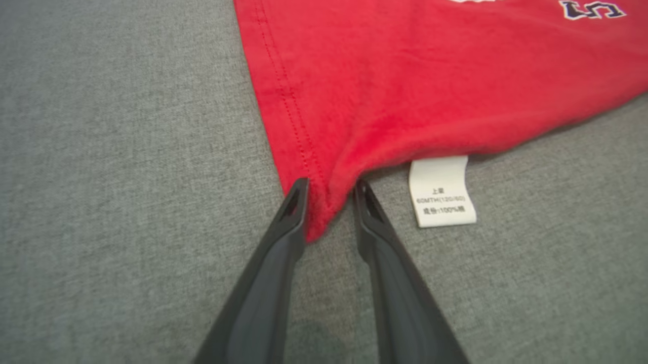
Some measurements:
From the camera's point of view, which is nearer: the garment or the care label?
care label

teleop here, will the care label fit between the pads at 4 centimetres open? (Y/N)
Y

